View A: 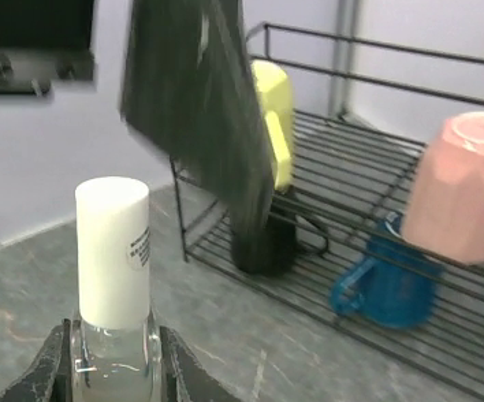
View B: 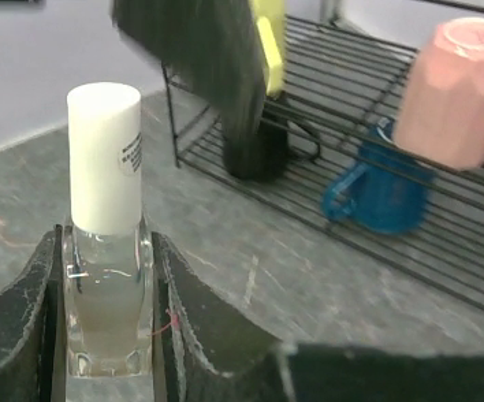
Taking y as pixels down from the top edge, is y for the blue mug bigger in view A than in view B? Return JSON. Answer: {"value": "yes"}
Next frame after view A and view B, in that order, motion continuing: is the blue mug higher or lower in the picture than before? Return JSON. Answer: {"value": "higher"}
